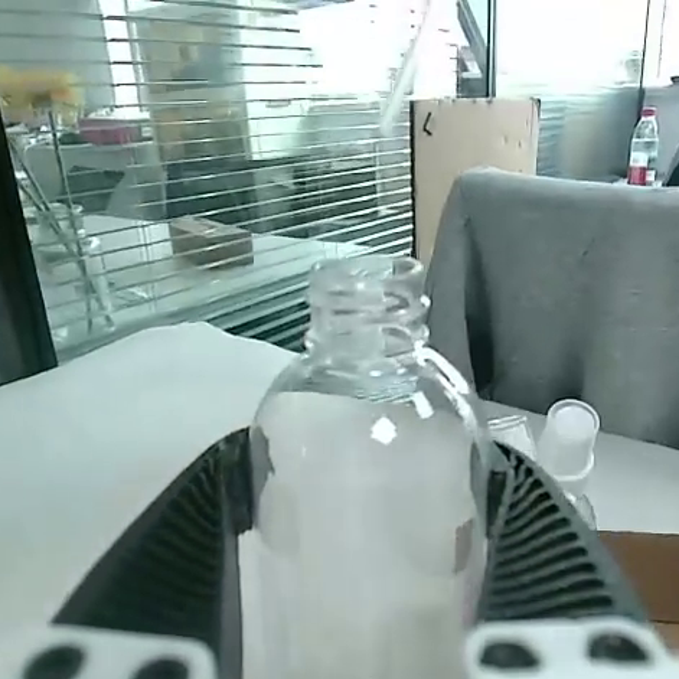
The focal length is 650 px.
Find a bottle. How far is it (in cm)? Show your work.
Location: (371, 446)
Edges: (254, 474), (486, 474)
Apparent span = 486 - 254 = 232 px
True span ≈ 4.3 cm
Distance = focal length · true span / apparent span = 650 · 4.3 / 232 = 12.0 cm
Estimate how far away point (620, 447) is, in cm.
50.2
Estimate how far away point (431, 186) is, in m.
1.114
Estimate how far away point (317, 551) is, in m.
0.115
